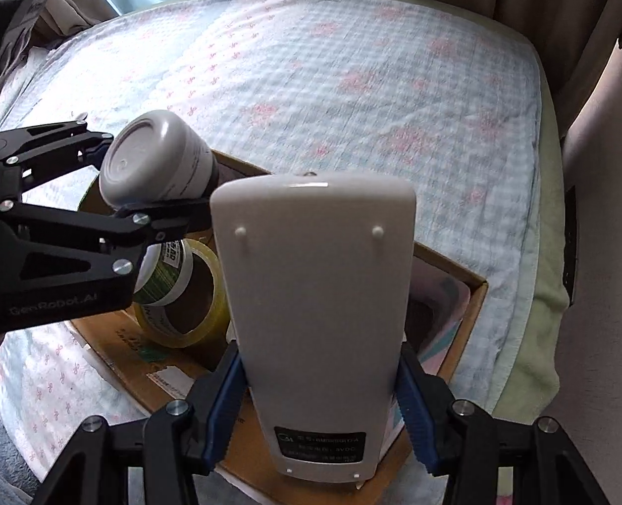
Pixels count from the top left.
Q: Taking 210 millimeters as the threshold, is the spot at pixel (x=380, y=148) beyond it from the camera? (yes/no)
A: yes
Q: What distance is the spot at pixel (x=277, y=84) from the camera at, in millimeters?
A: 351
Q: Tell me the distance from the viewpoint to the spot at pixel (x=419, y=106). I need it in millimeters.
A: 310
Q: So which is further, the spot at pixel (x=384, y=18) or the spot at pixel (x=313, y=271)?
A: spot at pixel (x=384, y=18)
Q: Checking: how far is the spot at pixel (x=292, y=481) from my camera right now, in millimeters?
A: 146
